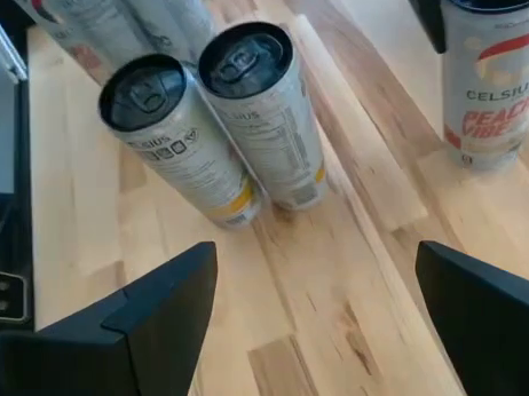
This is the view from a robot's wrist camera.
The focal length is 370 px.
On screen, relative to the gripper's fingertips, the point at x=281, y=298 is lower.
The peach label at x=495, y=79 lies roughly 16 centimeters from the fingertips.
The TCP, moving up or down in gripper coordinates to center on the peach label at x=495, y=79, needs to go 4 centimeters up.
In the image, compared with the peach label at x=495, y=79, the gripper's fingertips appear lower.
